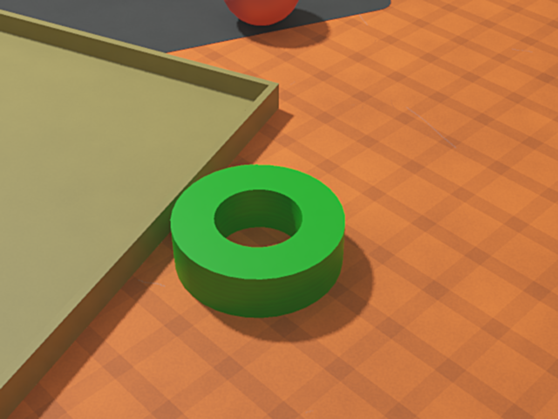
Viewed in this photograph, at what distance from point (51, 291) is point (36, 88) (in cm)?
13.6

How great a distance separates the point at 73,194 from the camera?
340mm

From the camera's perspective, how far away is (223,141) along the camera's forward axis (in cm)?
35.0

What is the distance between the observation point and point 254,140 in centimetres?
37.4

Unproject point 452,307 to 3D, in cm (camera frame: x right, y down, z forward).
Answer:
(6.1, 3.4, 29.9)

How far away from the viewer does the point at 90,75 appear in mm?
409

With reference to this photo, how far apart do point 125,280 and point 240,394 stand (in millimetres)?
65

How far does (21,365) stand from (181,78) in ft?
0.60

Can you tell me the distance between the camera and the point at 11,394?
26.0 centimetres

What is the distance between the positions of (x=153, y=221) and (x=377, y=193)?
9.4cm

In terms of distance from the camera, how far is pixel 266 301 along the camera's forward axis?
289mm

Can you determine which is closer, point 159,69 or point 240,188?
point 240,188

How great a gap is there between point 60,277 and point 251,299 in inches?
2.80

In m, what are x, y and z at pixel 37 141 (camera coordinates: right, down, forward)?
(-0.104, -0.029, 0.367)

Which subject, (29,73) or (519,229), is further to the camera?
(29,73)

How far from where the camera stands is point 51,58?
42.1cm

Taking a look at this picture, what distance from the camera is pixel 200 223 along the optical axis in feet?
0.99

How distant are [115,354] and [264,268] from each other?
0.187 ft

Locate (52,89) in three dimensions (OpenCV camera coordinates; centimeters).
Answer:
(-10.6, -5.6, 39.9)

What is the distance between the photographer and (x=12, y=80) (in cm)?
40.5
